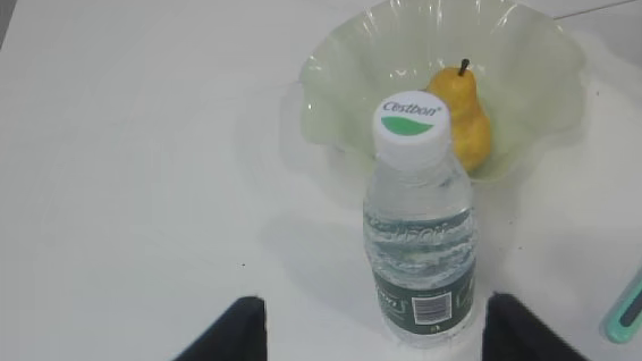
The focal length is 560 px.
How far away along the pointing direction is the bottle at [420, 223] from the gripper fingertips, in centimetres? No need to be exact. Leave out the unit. 13
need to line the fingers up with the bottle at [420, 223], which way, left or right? right
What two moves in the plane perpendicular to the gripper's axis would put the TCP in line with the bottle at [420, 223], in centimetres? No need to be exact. right by 2, down by 3
